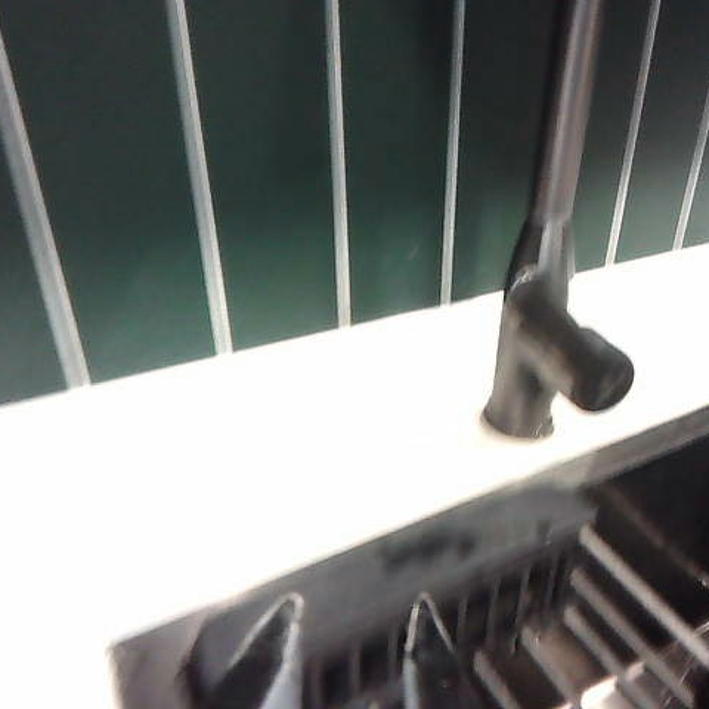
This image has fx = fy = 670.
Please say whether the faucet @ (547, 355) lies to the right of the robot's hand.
Yes
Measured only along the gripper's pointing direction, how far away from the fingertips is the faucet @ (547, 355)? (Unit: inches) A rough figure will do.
10 in
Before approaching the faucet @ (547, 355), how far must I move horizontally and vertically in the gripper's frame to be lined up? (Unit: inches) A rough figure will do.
Right by 3 in, then down by 4 in
